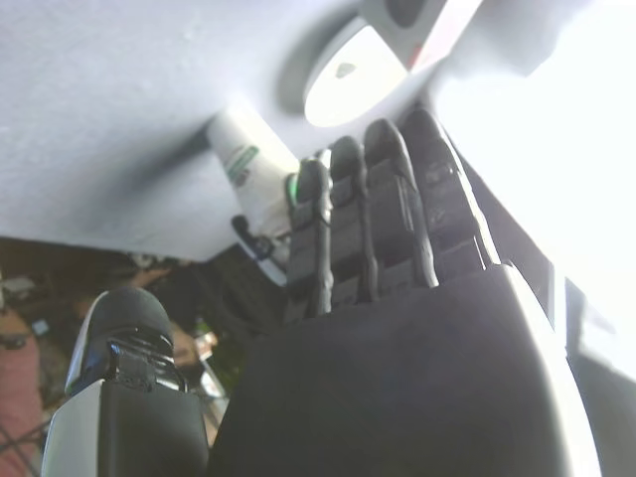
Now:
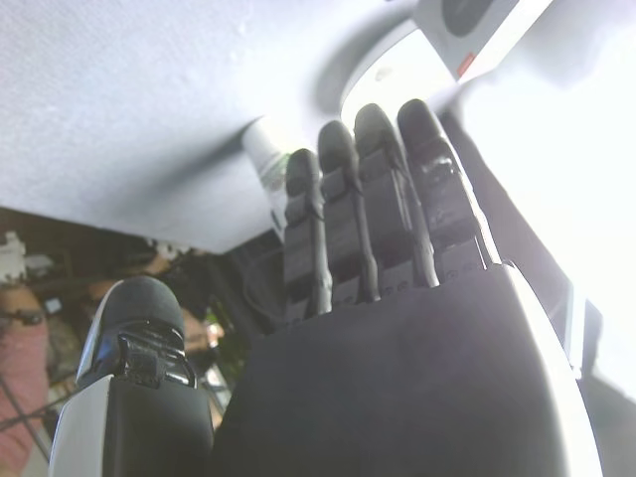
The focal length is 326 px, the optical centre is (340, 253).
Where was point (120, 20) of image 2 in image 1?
[60, 35]
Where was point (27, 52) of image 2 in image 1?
out of view
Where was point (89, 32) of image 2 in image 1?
[30, 49]
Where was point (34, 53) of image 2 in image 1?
out of view
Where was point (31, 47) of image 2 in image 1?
out of view
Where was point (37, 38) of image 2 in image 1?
out of view
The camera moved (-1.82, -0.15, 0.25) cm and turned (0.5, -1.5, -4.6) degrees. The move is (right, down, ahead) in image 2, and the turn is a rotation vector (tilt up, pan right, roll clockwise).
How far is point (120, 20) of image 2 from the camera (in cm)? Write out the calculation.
Same point in image 1: (60, 35)
Lens distortion: too large to triangulate
Estimated depth ≈ 18.0 cm
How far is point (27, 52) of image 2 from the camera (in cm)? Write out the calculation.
Same point in image 1: out of view, so can't triangulate
Estimated depth ≈ 16.7 cm
